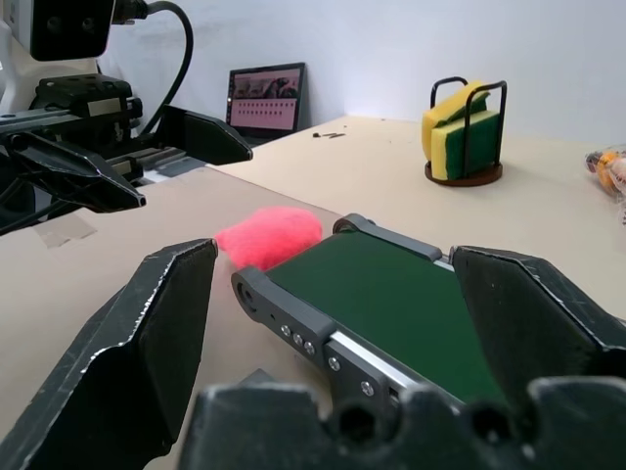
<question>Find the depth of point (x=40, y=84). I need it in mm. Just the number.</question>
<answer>204</answer>
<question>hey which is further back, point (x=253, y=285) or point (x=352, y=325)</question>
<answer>point (x=253, y=285)</answer>
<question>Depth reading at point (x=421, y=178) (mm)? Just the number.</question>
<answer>558</answer>
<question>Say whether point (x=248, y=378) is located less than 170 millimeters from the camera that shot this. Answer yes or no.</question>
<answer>no</answer>
